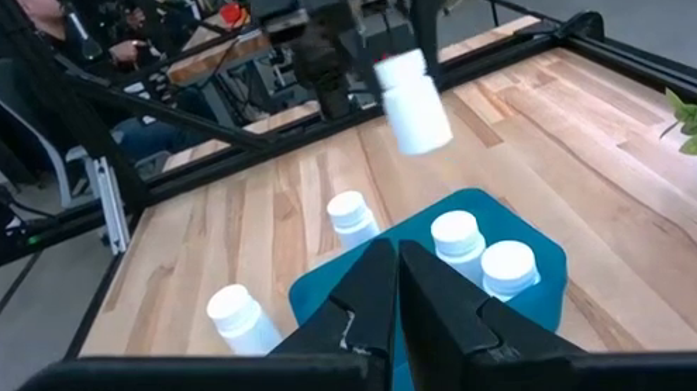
[request] I'd like the distance from the camera to point (247,338). Use inches. Just the number.
[reply] 15.3
[request] how far away is the small white plastic pill bottle at (414,101) from the camera in this shot
Use inches. Just the number.
[reply] 12.7
[request] For this photo, is point (414,246) or point (111,270) closer to the camera?
[reply] point (414,246)
[request] Point (511,266) is how far from the camera? Use inches. Just the number.
[reply] 12.0
[request] How far away from the viewer does point (333,145) sit? Use inches. Just the number.
[reply] 28.1
